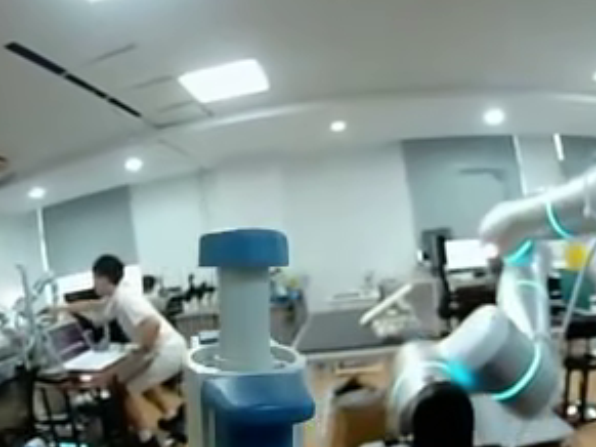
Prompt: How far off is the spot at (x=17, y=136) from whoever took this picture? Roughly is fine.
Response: 126 in

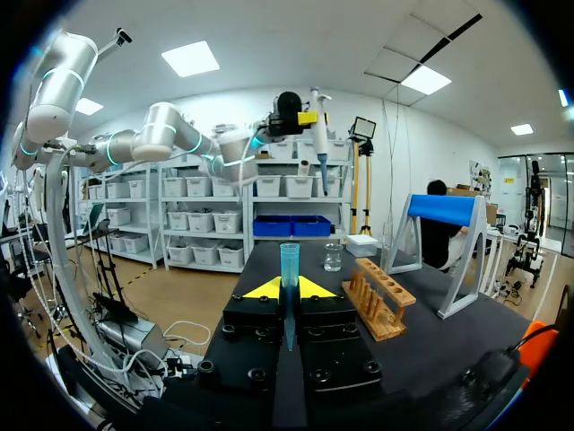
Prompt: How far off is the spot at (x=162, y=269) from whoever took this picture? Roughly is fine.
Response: 80 in

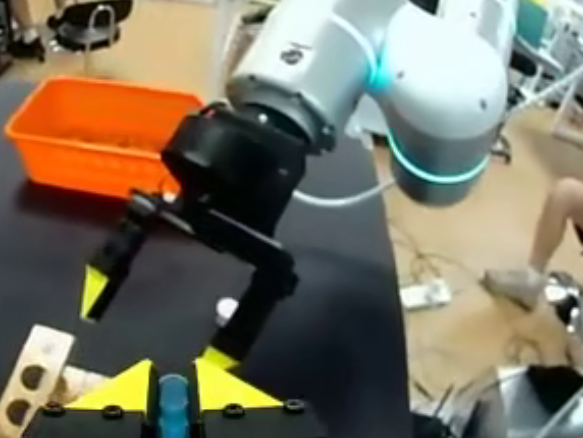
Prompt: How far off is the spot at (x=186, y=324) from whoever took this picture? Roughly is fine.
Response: 17 in

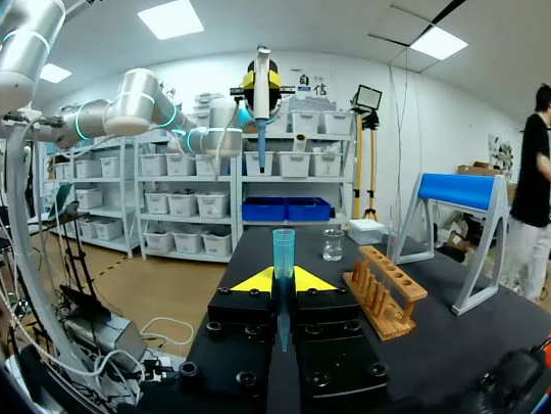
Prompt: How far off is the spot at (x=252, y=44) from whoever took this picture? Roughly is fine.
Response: 83 in

